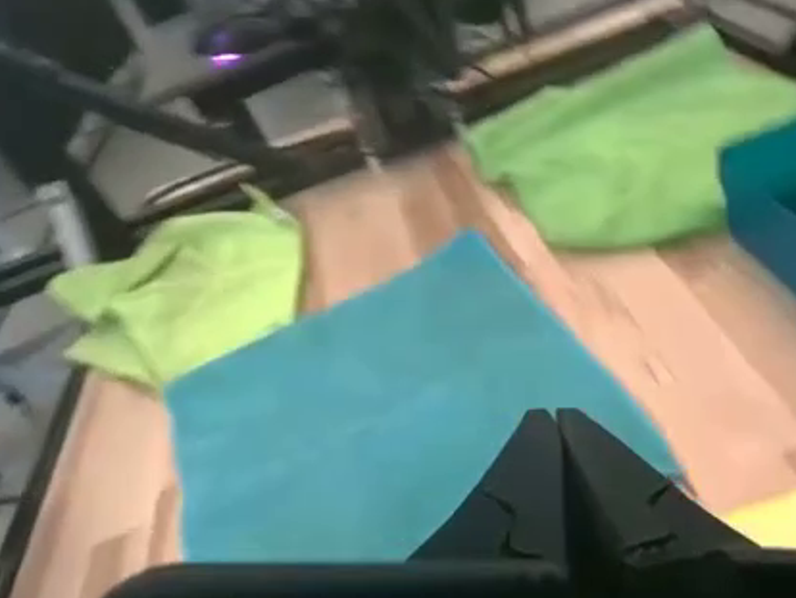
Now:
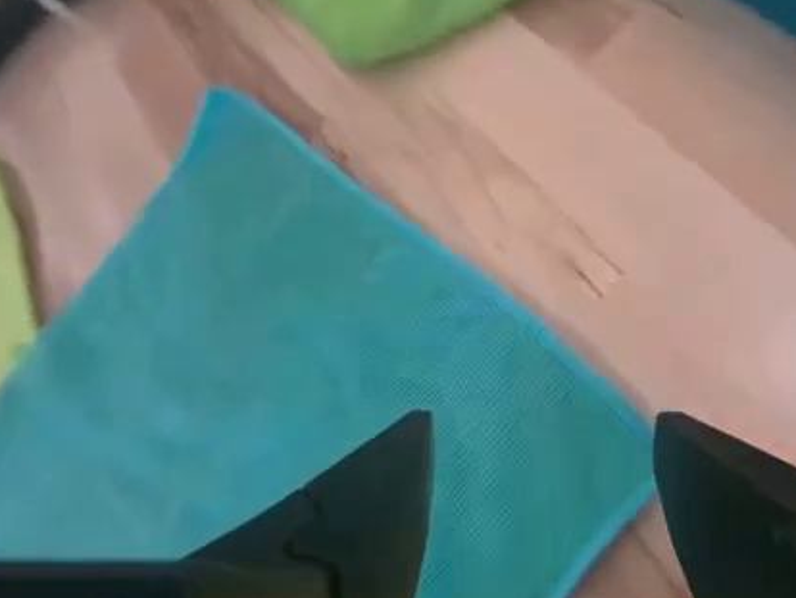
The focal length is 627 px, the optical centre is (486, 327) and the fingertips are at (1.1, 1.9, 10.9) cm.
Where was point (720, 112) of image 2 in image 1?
[750, 322]
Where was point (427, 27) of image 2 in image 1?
[603, 240]
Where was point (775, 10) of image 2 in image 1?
[789, 282]
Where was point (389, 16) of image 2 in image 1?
[582, 228]
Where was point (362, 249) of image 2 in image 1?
[528, 329]
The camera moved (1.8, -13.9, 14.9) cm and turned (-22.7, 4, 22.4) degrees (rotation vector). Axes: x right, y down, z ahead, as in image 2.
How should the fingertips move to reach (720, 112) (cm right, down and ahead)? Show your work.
Match in image 1: (750, 322)
Lens distortion: small
With the camera's turn undone = (750, 322) rotated by (22.7, -4, -22.4) degrees = (653, -37)
Disparity in y = -37 - 112 = -149 px
Pixels from centre = -37 - 327 = -364 px
Depth = (focal length · move down - pixels from centre · move ahead) / disparity = (627 · (-13.9) - (-364) · 14.9) / (-149) = (-8715.3 - (-5423.6)) / (-149) = -3291.7 / (-149) = 22.1 cm
Right of the camera = (x - centre x) · depth / focal length = (720 - 486) · 22.1 / 627 = 8.2 cm
Down from the camera = (y - centre y) · depth / focal length = (112 - 327) · 22.1 / 627 = -7.6 cm
From the fingertips = (right, down, depth) - fingertips = (8.2, -7.6, 22.1) - (1.1, 1.9, 10.9) = (7.1, -9.5, 11.2) cm
If I closed now, would that point be between the fingertips? no
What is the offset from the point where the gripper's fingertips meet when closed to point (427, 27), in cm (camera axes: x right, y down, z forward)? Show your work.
Match in image 1: (603, 240)
Lens distortion: small
With the camera's turn undone = (603, 240) rotated by (22.7, -4, -22.4) degrees = (472, -73)
Disparity in y = -73 - 27 = -100 px
Pixels from centre = -73 - 327 = -400 px
Depth = (focal length · move down - pixels from centre · move ahead) / disparity = (627 · (-13.9) - (-400) · 14.9) / (-100) = (-8715.3 - (-5960)) / (-100) = -2755.3 / (-100) = 27.6 cm
Right of the camera = (x - centre x) · depth / focal length = (427 - 486) · 27.6 / 627 = -2.6 cm
Down from the camera = (y - centre y) · depth / focal length = (27 - 327) · 27.6 / 627 = -13.2 cm
From the fingertips = (right, down, depth) - fingertips = (-2.6, -13.2, 27.6) - (1.1, 1.9, 10.9) = (-3.7, -15.1, 16.7) cm
If I closed now, would that point be between the fingertips? no
